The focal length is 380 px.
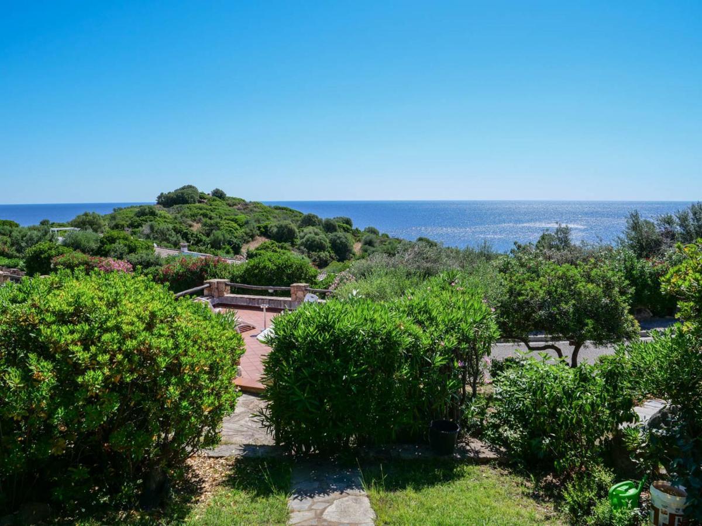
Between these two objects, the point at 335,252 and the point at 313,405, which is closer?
the point at 313,405

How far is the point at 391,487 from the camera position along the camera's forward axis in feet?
12.5

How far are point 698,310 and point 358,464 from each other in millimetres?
3445

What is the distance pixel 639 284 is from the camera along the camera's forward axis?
1327 cm

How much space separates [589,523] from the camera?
130 inches

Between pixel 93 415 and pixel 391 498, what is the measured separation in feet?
8.60

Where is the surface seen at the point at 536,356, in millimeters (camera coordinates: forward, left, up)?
(9891, -4810, -2417)

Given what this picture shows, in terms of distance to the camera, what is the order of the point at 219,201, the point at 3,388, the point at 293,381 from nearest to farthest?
the point at 3,388 → the point at 293,381 → the point at 219,201

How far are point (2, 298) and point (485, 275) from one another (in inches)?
379

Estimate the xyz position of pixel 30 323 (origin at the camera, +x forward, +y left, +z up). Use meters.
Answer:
(2.90, 2.44, -0.46)

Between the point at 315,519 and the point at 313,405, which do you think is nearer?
the point at 315,519

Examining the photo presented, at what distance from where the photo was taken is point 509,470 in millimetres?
4355

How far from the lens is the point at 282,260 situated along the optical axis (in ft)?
47.8

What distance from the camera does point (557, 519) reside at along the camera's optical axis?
3395 mm

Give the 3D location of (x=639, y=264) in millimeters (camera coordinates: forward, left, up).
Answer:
(13562, -10253, -52)

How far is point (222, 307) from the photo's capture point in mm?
12953

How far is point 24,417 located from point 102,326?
75 centimetres

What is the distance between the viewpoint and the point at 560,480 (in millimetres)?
4023

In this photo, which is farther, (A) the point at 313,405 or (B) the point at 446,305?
(B) the point at 446,305

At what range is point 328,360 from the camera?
415 cm

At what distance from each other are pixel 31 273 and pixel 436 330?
934 inches

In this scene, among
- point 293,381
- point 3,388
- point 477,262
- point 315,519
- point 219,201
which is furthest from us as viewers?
point 219,201

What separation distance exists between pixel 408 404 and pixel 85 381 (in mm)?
3126
